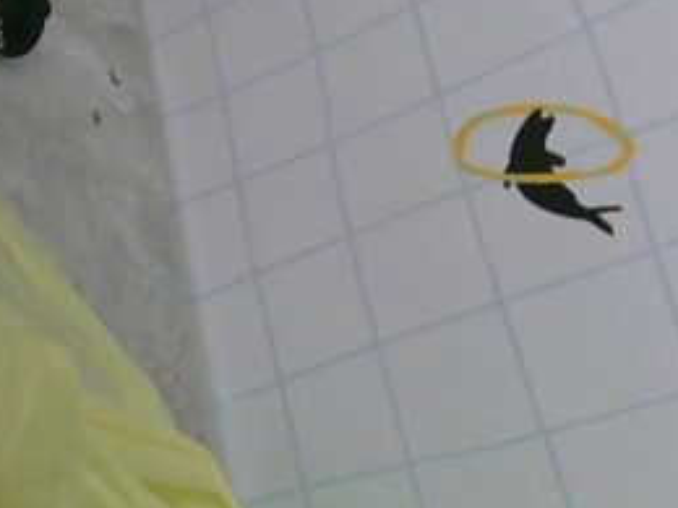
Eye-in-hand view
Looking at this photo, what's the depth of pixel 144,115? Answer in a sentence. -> Pixel 144,115 is at a depth of 0.709 meters.
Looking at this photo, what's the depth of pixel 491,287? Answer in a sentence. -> Pixel 491,287 is at a depth of 0.620 meters.
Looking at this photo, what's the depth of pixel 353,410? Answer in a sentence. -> Pixel 353,410 is at a depth of 0.635 meters.
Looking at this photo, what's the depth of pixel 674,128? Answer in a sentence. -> Pixel 674,128 is at a depth of 0.599 meters.
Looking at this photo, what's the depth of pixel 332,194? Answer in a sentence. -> Pixel 332,194 is at a depth of 0.687 meters.
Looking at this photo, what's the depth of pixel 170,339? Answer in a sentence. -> Pixel 170,339 is at a depth of 0.625 meters.
